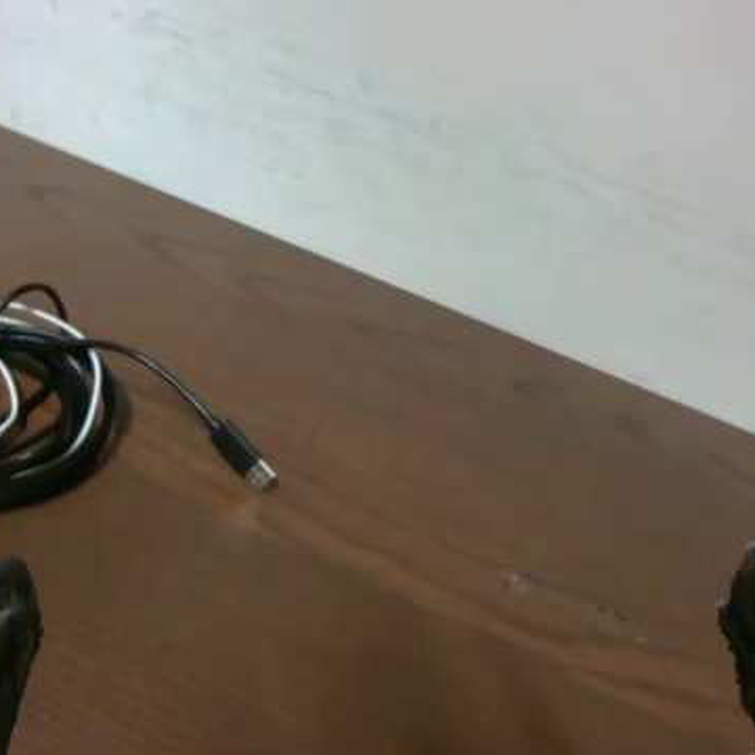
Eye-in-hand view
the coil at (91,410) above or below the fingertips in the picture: above
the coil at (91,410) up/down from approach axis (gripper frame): down by 9 cm
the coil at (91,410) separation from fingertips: 28 cm
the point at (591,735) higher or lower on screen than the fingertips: lower
